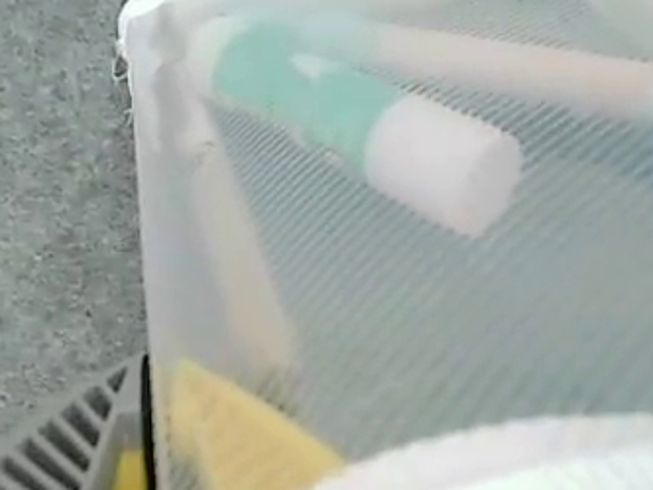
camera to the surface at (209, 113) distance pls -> 7.6 inches
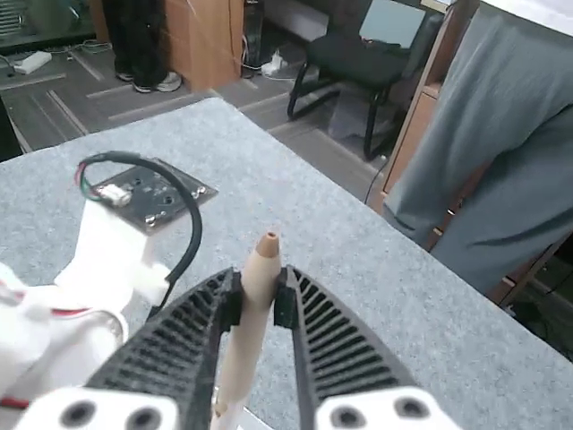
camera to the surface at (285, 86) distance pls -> 83.5 inches
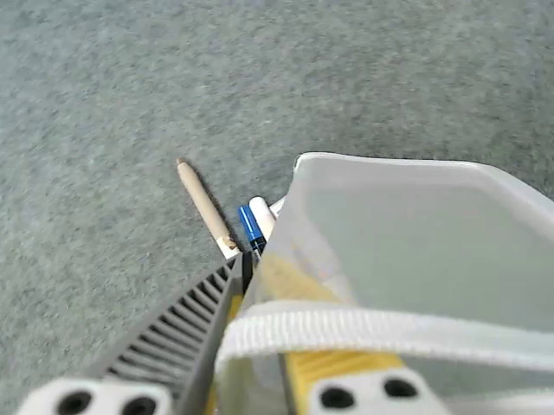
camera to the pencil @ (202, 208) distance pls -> 10.8 inches
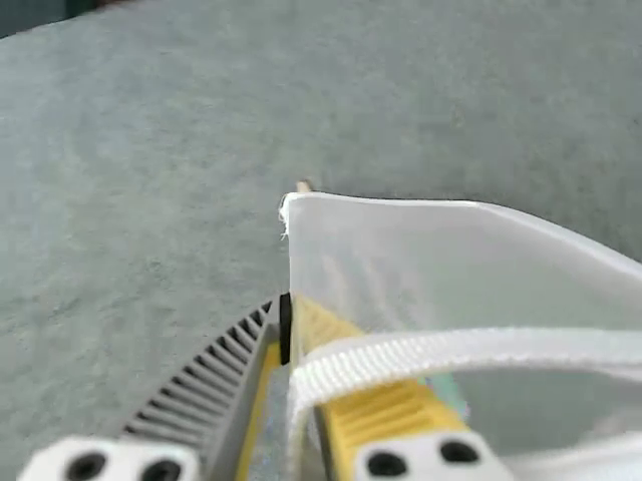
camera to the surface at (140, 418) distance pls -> 3.3 inches
